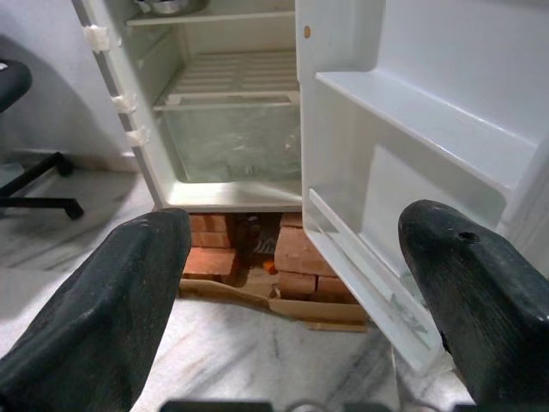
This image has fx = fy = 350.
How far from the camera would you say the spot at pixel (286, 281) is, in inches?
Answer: Close to 34.0 in.
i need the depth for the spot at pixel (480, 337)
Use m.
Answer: That's 0.067 m.
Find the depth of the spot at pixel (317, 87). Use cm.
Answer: Looks like 51.6 cm.
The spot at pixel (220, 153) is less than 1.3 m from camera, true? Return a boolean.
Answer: true
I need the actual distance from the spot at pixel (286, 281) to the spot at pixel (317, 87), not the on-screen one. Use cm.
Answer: That's roughly 50.3 cm.
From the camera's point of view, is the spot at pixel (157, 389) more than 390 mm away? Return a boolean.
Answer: true
